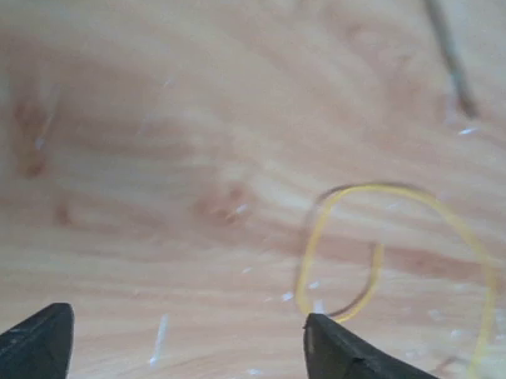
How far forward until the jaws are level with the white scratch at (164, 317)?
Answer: 32 mm
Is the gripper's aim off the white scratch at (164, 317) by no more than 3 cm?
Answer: no
